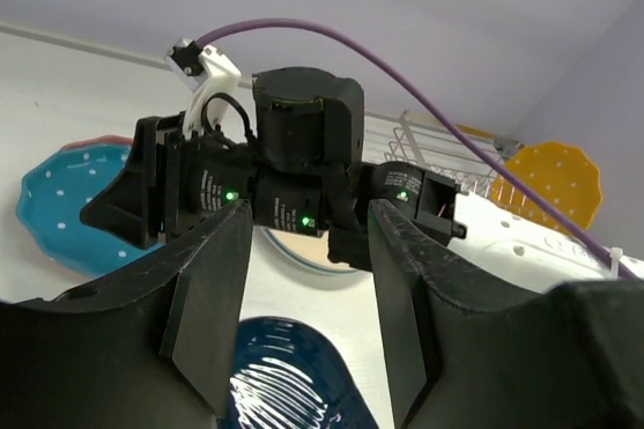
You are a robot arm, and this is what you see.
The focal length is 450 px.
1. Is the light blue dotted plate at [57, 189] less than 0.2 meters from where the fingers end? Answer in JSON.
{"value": false}
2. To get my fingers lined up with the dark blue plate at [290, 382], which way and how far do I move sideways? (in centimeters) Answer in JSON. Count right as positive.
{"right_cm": -2.7}
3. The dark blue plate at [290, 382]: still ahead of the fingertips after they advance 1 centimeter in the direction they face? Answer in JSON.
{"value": true}
